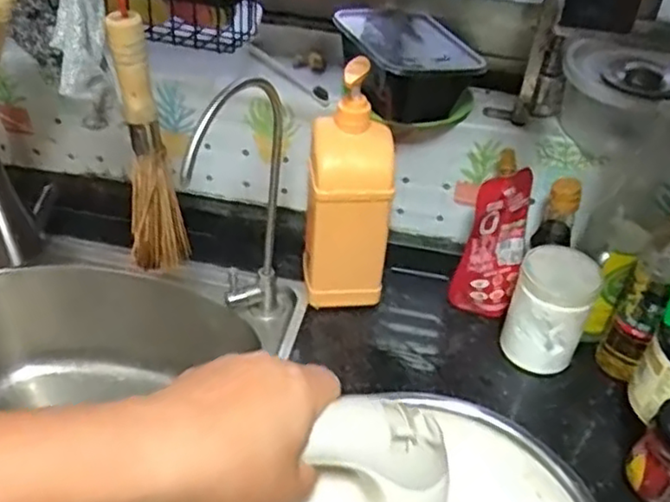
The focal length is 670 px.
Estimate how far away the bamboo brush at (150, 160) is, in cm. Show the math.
Opposite edges: (125, 0), (158, 269)
True span across the view ≈ 25.0 cm
Apparent span = √((158 - 125)² + (269 - 0)²) = 271 px
Depth = focal length · true span / apparent span = 670 · 25.0 / 271 = 61.8 cm
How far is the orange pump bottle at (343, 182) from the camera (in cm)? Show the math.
Opposite edges: (360, 55), (345, 307)
True span across the view ≈ 27.6 cm
Apparent span = √((360 - 345)² + (307 - 55)²) = 252 px
Depth = focal length · true span / apparent span = 670 · 27.6 / 252 = 73.4 cm
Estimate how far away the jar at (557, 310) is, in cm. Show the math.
Opposite edges: (570, 248), (528, 372)
True span across the view ≈ 14.5 cm
Apparent span = √((570 - 528)² + (372 - 248)²) = 131 px
Depth = focal length · true span / apparent span = 670 · 14.5 / 131 = 74.2 cm
